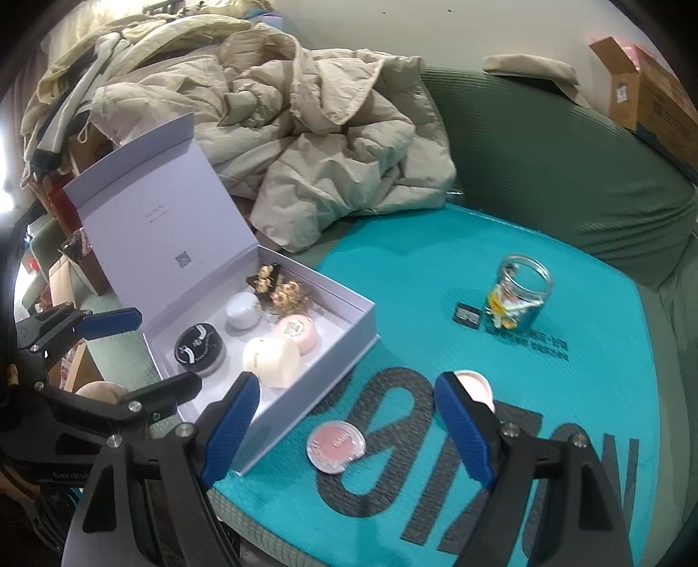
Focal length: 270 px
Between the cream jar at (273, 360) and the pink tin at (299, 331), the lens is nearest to the cream jar.
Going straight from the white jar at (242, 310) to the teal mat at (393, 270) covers 0.23 m.
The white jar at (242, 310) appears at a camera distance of 0.32 m.
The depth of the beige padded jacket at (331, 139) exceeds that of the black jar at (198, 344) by 0.12 m.
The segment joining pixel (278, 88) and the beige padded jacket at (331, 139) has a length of 0.16 m.
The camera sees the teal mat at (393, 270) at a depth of 0.40 m.
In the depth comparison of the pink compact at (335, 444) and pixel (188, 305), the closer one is the pink compact at (335, 444).
